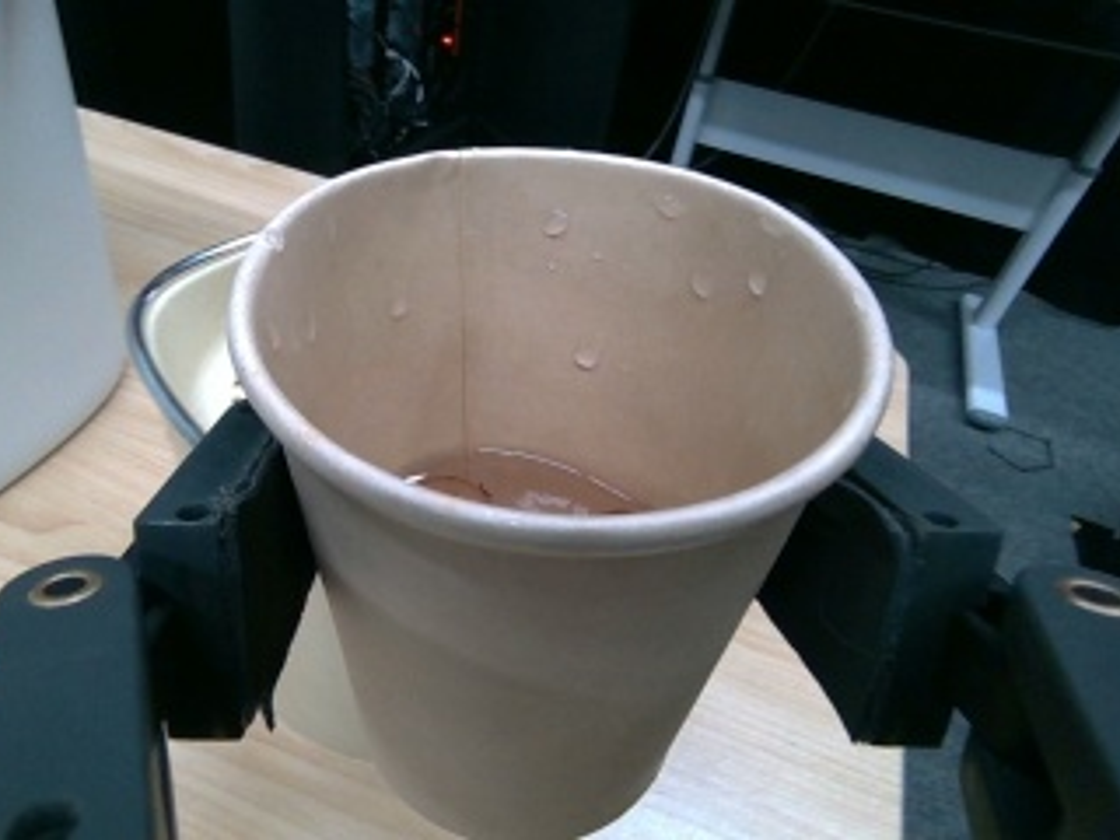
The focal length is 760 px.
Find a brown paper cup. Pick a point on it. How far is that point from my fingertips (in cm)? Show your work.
Where the fingertips would meet: at (527, 464), depth ≈ 11.2 cm
Brown paper cup: at (551, 526), depth ≈ 5.7 cm
Ahead = object depth − fingertip depth = 5.7 − 11.2 = -5.5 cm
Right of the fingertips ≈ -0.3 cm
Down from the fingertips ≈ 0.1 cm
Total distance = √(ahead² + right² + down²) = √((-5.5)² + (-0.3)² + 0.1²) = 5.5 cm
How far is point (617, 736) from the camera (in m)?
0.083
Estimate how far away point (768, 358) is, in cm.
9.3
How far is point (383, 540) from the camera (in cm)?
6.5
